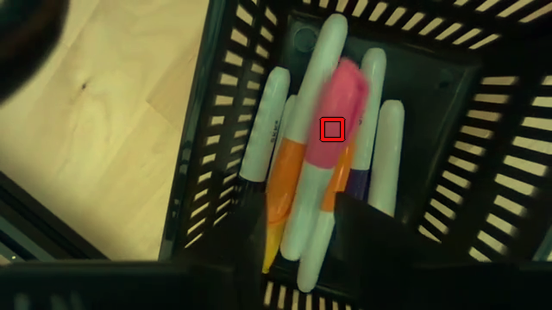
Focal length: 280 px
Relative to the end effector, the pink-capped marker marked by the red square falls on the right.
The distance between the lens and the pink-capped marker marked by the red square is four inches.
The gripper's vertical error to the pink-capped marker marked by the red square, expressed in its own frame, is one inch up.
